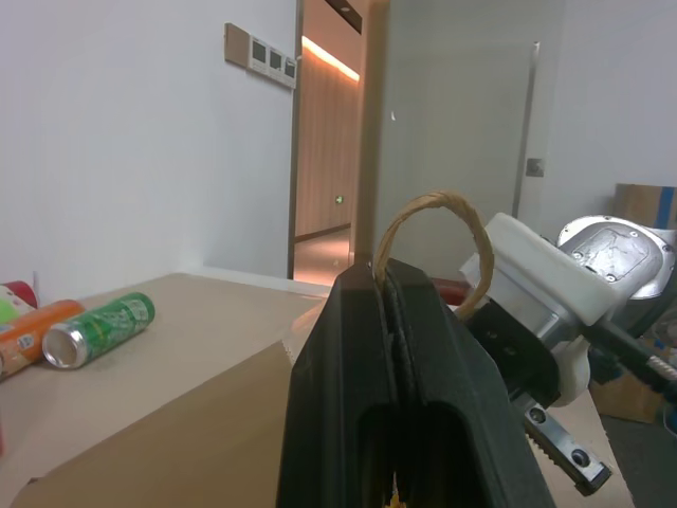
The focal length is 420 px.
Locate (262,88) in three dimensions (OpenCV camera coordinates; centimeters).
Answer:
(-20.8, -45.6, 114.7)

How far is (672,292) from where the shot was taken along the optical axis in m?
0.184

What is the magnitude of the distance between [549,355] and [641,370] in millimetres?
28

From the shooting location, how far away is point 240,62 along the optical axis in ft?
3.390

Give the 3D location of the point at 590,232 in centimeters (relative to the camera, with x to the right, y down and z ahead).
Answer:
(12.0, -1.0, 19.6)

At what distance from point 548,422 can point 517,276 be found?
0.060 metres

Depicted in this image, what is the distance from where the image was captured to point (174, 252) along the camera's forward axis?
907 mm

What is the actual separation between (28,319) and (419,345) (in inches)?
22.28

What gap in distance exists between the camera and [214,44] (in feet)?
3.103

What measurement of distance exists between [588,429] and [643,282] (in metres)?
0.284

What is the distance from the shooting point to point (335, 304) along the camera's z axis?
0.242ft

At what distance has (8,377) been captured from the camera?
0.452 metres

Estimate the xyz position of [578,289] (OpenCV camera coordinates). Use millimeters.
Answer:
(80, 12, 138)

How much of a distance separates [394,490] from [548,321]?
9.7 cm

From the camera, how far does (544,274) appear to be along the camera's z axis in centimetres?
14.1

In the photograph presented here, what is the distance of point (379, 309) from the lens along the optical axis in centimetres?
7.2

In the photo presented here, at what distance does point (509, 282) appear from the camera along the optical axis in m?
0.145

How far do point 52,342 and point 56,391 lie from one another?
0.065 meters
